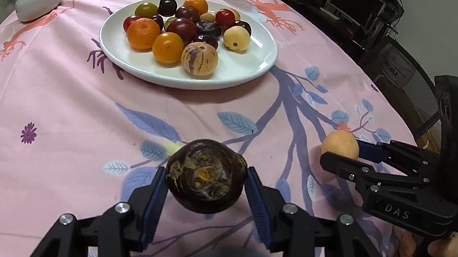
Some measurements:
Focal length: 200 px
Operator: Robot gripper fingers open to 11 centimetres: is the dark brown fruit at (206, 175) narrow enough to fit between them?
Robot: yes
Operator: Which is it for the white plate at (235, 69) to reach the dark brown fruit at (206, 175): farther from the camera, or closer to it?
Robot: closer
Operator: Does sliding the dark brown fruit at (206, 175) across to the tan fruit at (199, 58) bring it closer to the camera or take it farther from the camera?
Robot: farther
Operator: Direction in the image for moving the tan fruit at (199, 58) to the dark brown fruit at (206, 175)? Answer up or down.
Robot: down
